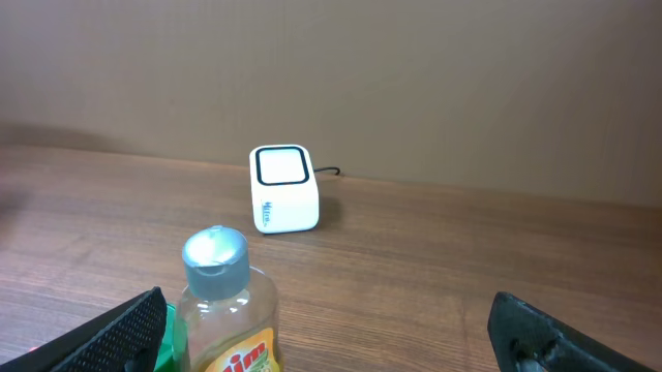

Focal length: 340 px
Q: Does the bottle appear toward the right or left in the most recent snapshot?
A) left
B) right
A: A
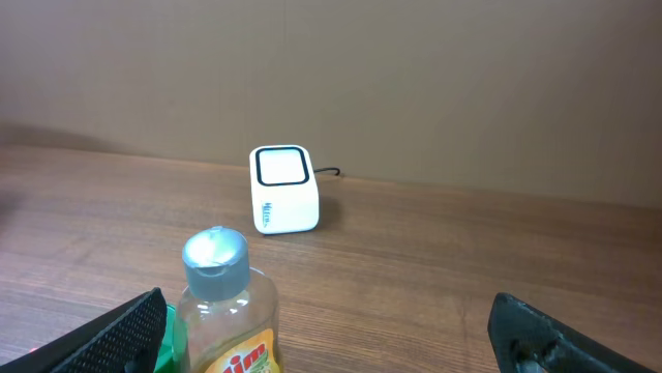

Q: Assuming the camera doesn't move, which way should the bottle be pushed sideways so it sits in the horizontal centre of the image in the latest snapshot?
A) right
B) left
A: A
